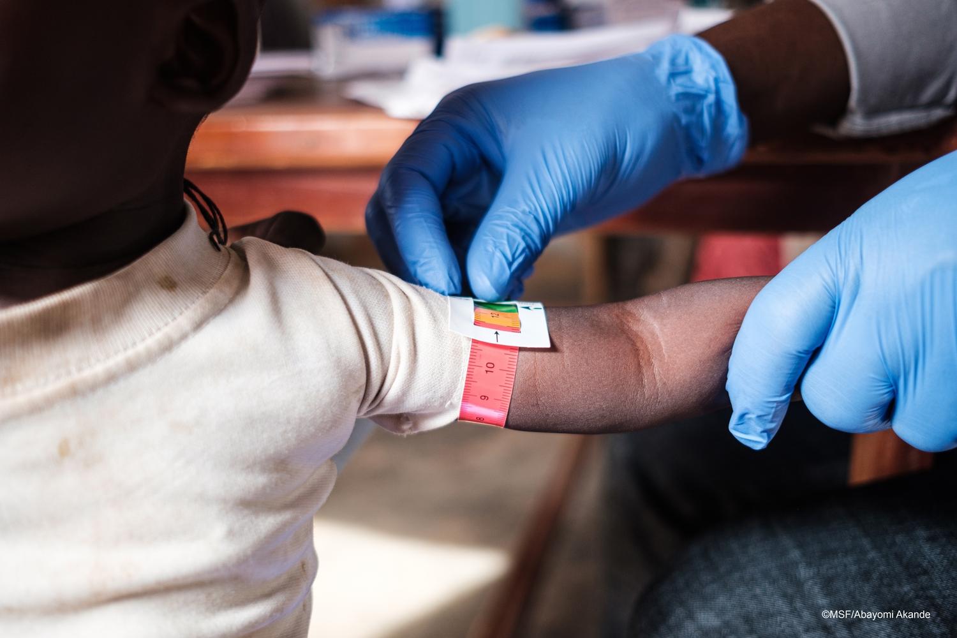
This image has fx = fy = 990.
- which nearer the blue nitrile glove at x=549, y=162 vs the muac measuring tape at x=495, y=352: muac measuring tape
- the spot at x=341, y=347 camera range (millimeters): 269
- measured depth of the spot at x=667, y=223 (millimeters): 474
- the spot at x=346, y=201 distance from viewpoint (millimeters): 483
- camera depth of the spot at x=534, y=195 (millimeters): 358
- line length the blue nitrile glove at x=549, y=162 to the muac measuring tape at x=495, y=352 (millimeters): 101
